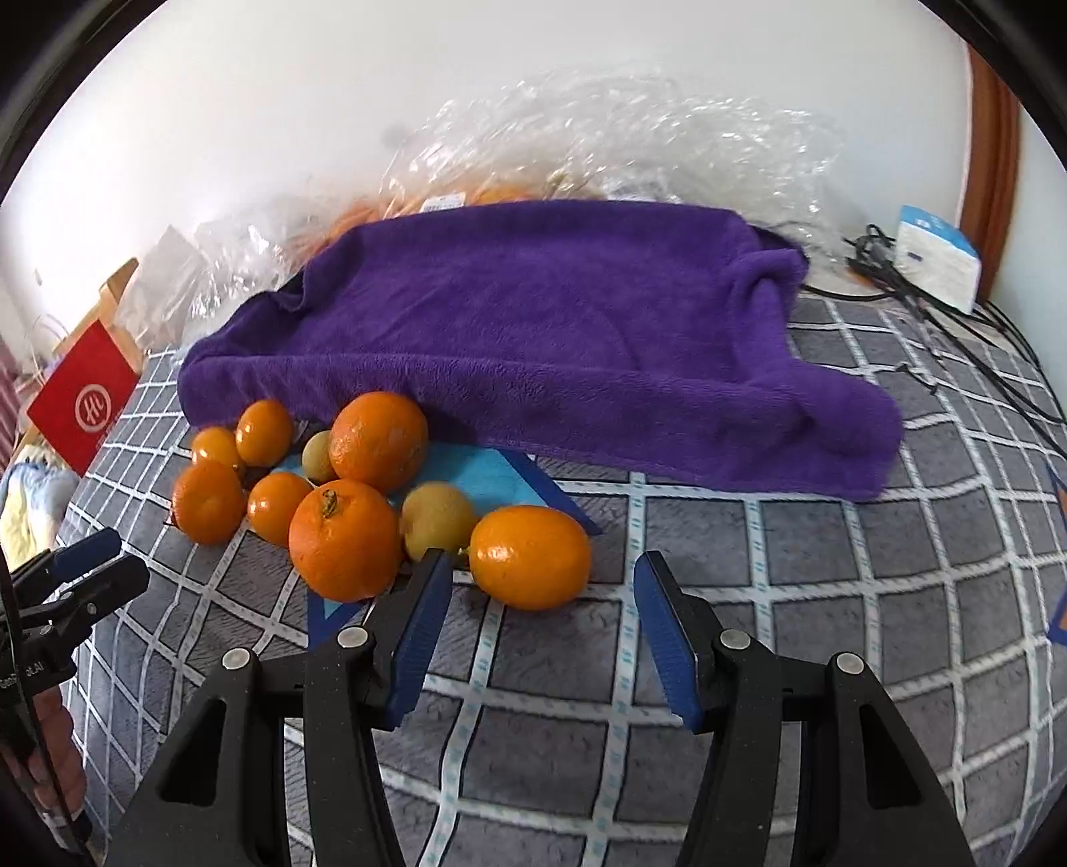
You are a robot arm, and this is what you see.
**Question:** So how far away from us is the orange seen at (531, 555) in this picture? I need it in mm. Number only.
**Answer:** 106

**Question:** Need to know the nearer one: the purple towel seen at (598, 332) or the pale small fruit seen at (439, 516).
**Answer:** pale small fruit

**Question:** The orange seen at (531, 555): how wide? I need it in mm. Number only.
**Answer:** 34

**Question:** If you measured straight from the pale small fruit seen at (439, 516) to the purple towel seen at (598, 332) with a ruler, what would you get? I need it in mm. Number only.
**Answer:** 123

